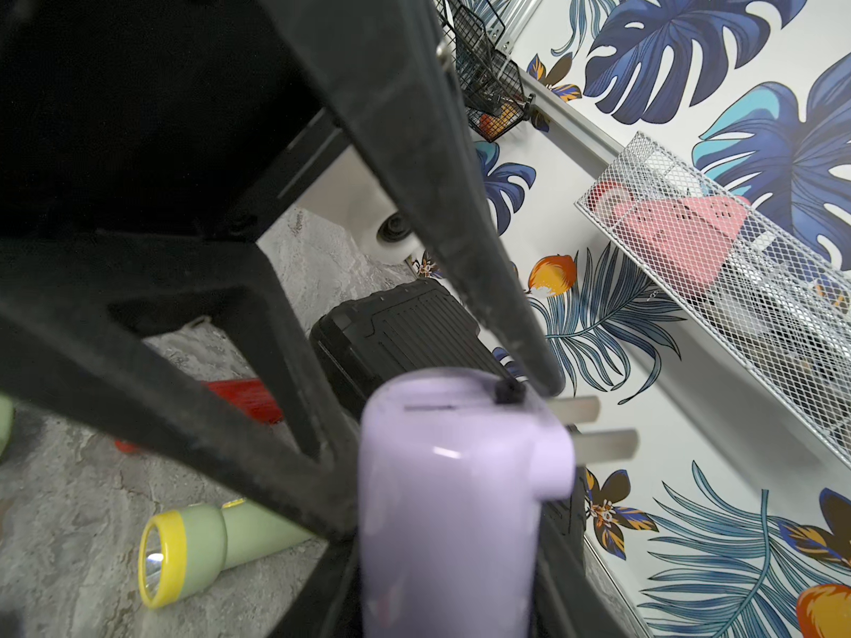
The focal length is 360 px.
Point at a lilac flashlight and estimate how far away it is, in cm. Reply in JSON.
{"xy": [451, 497], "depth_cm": 6.1}
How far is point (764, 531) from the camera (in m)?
0.446
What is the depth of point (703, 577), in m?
0.483
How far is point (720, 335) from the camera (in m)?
0.376
